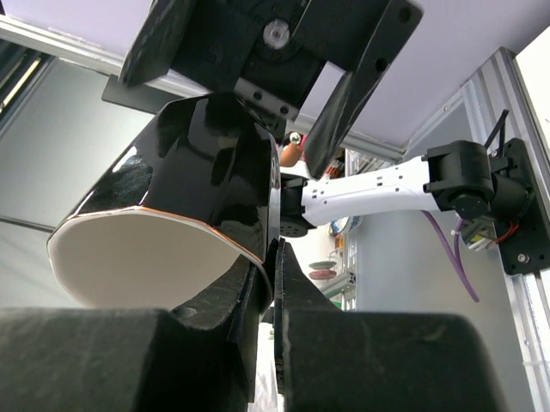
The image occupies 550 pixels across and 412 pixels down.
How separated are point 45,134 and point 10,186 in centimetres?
49.4

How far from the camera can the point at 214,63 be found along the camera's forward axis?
0.673 ft

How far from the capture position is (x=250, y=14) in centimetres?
19.9

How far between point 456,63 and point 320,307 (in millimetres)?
691

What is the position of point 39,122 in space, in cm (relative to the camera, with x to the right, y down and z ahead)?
(-194.4, -66.4, 268.2)

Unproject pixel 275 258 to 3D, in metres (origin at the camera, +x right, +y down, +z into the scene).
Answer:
(-0.002, 0.020, 0.122)

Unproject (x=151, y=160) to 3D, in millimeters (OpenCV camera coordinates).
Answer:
(-49, -17, 127)

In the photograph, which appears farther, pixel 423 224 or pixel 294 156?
pixel 294 156

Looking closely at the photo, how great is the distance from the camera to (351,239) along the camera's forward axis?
94.6 cm

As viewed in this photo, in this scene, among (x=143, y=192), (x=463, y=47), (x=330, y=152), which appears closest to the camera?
(x=143, y=192)

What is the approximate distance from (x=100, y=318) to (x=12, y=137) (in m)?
3.312

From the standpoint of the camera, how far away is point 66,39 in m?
0.659

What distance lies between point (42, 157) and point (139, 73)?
3025 millimetres

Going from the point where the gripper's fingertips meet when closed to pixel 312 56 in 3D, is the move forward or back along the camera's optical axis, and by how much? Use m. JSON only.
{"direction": "forward", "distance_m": 0.065}

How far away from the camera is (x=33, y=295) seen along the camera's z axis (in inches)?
86.98

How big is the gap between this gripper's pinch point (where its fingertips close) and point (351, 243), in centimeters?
82.5

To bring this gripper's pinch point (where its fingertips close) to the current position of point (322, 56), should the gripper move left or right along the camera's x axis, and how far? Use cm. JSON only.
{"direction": "right", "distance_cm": 3.0}

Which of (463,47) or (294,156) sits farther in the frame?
(294,156)

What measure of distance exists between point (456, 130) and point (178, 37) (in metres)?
0.609

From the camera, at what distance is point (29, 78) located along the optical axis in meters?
2.781

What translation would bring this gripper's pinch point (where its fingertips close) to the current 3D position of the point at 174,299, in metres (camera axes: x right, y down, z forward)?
(-0.042, 0.024, 0.000)

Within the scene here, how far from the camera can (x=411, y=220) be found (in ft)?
2.314

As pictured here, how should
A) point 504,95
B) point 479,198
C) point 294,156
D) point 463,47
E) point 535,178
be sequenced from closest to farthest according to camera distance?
1. point 479,198
2. point 535,178
3. point 504,95
4. point 463,47
5. point 294,156

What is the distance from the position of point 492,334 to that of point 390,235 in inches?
13.03

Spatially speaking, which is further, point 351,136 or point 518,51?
point 351,136

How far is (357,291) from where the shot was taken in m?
0.846

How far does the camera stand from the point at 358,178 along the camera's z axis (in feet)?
1.629
